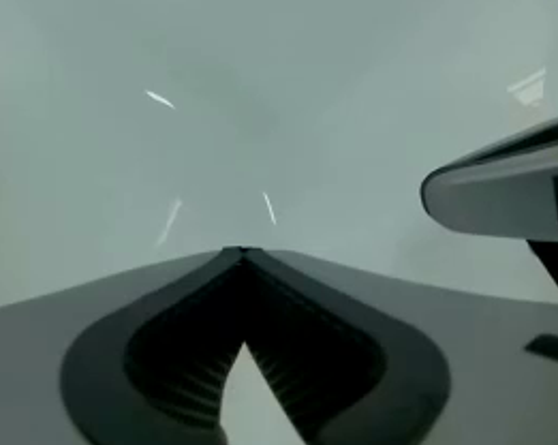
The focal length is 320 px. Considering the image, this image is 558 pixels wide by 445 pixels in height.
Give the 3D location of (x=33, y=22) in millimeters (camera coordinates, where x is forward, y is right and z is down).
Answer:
(334, -374, -272)

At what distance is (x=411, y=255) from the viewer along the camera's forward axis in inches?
16.71

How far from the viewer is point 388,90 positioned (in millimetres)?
316

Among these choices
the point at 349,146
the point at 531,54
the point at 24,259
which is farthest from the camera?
the point at 349,146

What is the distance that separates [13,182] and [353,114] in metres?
0.402

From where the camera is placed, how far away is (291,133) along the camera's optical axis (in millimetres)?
409

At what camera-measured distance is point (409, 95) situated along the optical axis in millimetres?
306

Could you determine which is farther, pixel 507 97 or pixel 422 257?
pixel 422 257

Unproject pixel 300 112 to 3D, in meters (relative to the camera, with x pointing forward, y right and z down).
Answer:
(0.387, 0.029, -0.134)

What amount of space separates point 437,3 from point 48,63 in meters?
0.489

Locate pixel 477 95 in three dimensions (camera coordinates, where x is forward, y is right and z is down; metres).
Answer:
(0.266, 0.190, -0.104)

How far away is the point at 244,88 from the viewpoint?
0.391m

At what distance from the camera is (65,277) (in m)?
0.318

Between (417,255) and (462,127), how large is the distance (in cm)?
18.3

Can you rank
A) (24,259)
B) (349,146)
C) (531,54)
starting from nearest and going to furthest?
(531,54) → (24,259) → (349,146)

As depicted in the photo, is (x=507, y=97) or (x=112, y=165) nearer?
(x=507, y=97)

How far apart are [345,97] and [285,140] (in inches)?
4.00

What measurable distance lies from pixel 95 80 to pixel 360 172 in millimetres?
372

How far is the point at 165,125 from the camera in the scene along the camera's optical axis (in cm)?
38.9

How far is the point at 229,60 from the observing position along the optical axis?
37.2 cm

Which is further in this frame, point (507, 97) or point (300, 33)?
point (300, 33)

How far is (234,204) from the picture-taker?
416 mm

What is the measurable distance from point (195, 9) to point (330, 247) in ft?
1.172
